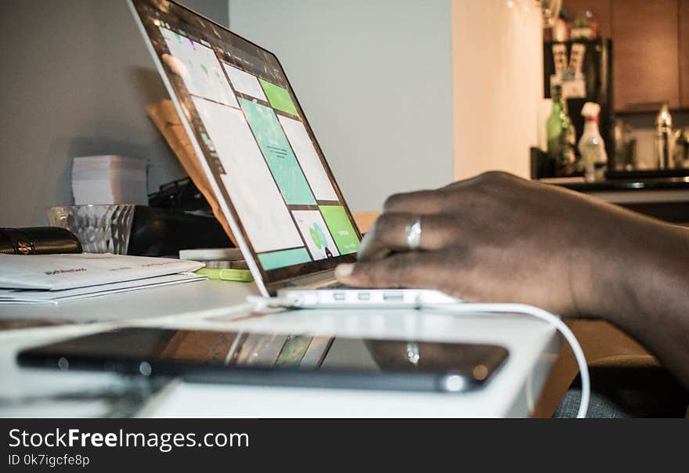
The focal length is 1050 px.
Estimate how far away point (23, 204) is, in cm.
103.9
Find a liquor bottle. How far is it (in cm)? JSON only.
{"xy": [560, 134], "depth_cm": 293.6}
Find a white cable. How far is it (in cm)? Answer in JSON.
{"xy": [474, 310], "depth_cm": 71.2}
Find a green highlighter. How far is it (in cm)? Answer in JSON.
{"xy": [226, 274], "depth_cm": 91.2}
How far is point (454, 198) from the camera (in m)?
0.74
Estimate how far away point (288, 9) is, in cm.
142.2
